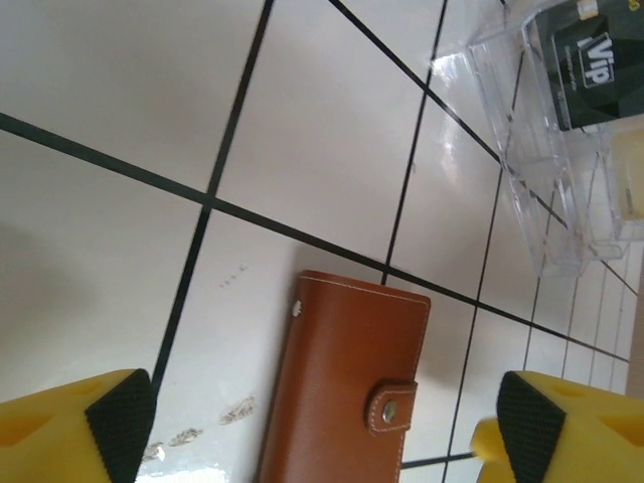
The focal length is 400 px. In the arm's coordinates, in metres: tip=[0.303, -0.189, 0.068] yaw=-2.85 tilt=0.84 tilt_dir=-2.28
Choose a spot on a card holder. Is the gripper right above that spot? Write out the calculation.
Card holder: pixel (348, 387)
Spot straight below the gripper: (206, 336)
Offset right in the image: about 0.052 m
Offset up in the image: about -0.027 m
Image right, in the arm's axes = (cos(yaw), sin(yaw)) = (cos(-2.85), sin(-2.85)) = (-0.958, -0.287)
Image up, in the arm's axes = (-sin(yaw), cos(yaw)) = (0.287, -0.958)
Move = offset right * image right + offset up * image up = 0.052 * (-0.958, -0.287) + (-0.027) * (0.287, -0.958) = (-0.058, 0.011) m
Goal = tip + move = (0.303, -0.189) + (-0.058, 0.011) = (0.245, -0.178) m
Distance to move = sqrt((-0.058)^2 + 0.011^2) = 0.059 m
Lined up (within 0.02 m)? 0.059 >= 0.02, so no
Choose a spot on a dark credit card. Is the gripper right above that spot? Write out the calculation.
Dark credit card: pixel (594, 59)
Spot straight below the gripper: (206, 336)
Offset right in the image: about 0.228 m
Offset up in the image: about 0.141 m
Image right, in the arm's axes = (cos(yaw), sin(yaw)) = (cos(-2.85), sin(-2.85)) = (-0.958, -0.287)
Image up, in the arm's axes = (-sin(yaw), cos(yaw)) = (0.287, -0.958)
Move = offset right * image right + offset up * image up = 0.228 * (-0.958, -0.287) + 0.141 * (0.287, -0.958) = (-0.178, -0.201) m
Goal = tip + move = (0.303, -0.189) + (-0.178, -0.201) = (0.125, -0.390) m
Distance to move = sqrt((-0.178)^2 + (-0.201)^2) = 0.268 m
Lined up (within 0.02 m)? 0.268 >= 0.02, so no
